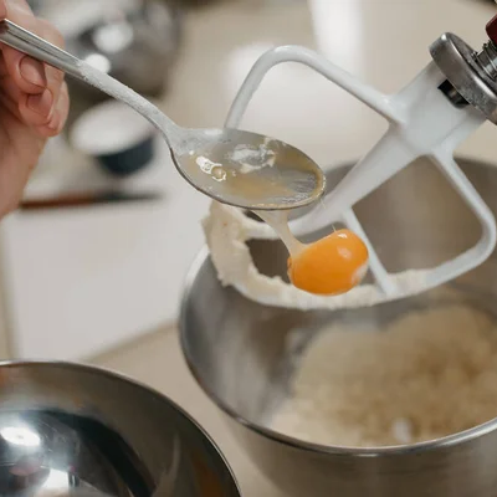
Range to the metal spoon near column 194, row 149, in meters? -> Close to 0.599 m.
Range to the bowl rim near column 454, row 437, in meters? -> Close to 0.571 m.
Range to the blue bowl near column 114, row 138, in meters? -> Close to 1.056 m.
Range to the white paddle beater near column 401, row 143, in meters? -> Close to 0.596 m.
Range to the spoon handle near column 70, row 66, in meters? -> Close to 0.583 m.
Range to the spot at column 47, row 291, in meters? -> Close to 0.921 m.
